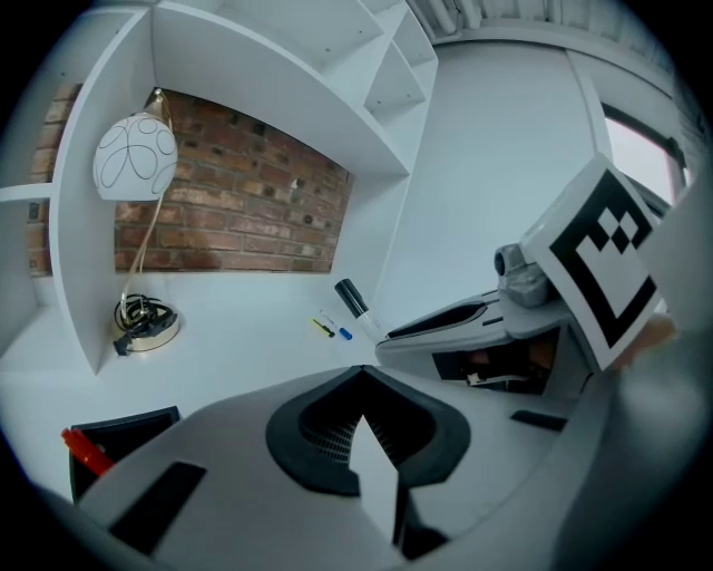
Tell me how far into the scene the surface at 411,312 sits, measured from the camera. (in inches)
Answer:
20.5
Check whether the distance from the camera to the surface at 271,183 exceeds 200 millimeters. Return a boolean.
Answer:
true
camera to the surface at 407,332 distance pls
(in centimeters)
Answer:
14.4
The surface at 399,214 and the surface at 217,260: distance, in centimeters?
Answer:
58.8
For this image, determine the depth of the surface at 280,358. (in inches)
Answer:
11.3
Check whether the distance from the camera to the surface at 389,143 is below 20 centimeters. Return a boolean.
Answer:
false
